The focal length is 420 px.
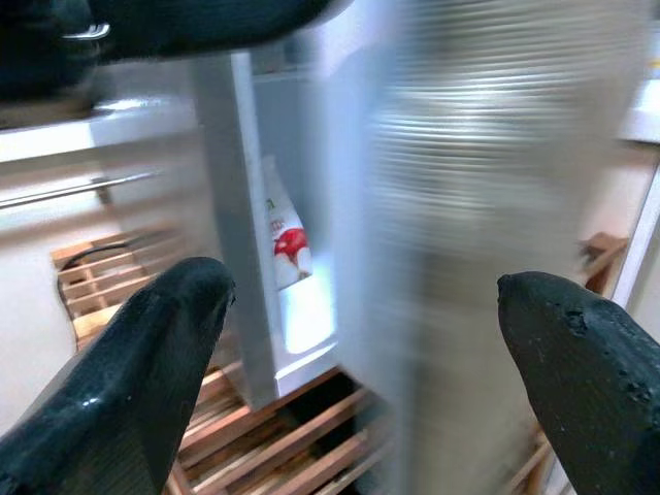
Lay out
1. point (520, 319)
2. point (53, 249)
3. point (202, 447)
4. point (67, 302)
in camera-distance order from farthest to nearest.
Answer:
point (53, 249), point (67, 302), point (202, 447), point (520, 319)

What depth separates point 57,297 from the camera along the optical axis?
628mm

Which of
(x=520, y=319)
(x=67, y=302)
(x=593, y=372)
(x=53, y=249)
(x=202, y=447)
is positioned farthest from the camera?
(x=53, y=249)

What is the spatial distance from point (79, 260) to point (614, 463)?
626 millimetres

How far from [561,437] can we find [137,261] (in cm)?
53.6

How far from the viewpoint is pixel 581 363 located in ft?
0.23

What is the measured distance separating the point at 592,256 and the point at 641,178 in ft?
0.37

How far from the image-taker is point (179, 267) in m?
0.09

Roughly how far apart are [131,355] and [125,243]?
0.56 meters

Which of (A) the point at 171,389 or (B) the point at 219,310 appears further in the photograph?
(B) the point at 219,310

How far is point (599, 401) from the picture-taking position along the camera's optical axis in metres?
0.07

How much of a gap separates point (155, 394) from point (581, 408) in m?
0.07

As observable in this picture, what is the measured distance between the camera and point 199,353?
0.08 meters

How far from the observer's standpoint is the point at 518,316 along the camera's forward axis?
0.09 metres

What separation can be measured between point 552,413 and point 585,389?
1.2 cm

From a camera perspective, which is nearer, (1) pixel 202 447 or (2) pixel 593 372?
(2) pixel 593 372

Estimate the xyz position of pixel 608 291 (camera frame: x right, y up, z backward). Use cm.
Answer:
(40.8, -7.6, -60.4)

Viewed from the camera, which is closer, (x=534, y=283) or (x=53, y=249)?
(x=534, y=283)

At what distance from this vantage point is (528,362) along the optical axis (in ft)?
0.28

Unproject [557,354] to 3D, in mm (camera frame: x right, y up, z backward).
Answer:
(41, -21, -75)

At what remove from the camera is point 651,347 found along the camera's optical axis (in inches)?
2.50

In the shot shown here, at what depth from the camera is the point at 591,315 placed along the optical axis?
70 mm

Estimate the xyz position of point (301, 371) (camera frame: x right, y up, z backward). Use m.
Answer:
(-0.020, -0.097, -0.306)
